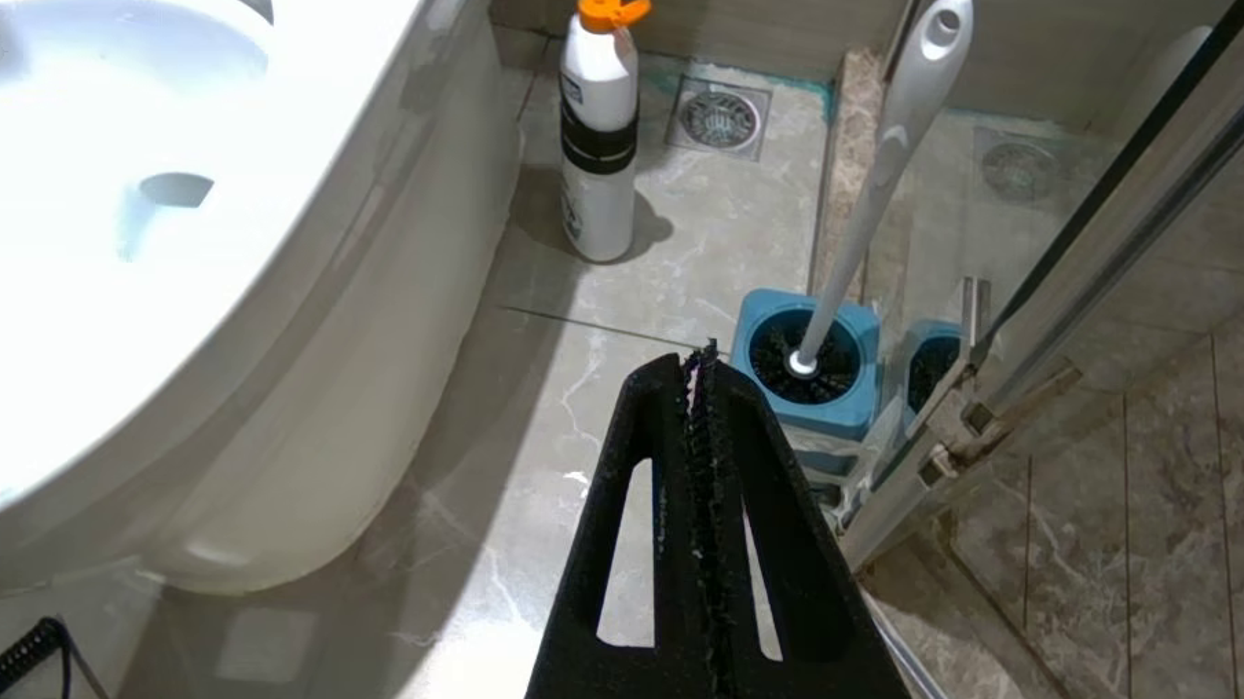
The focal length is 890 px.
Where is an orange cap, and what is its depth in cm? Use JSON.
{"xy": [604, 17], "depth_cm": 58.7}
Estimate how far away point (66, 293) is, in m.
0.540
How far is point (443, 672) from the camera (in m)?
0.669
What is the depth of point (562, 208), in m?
0.776
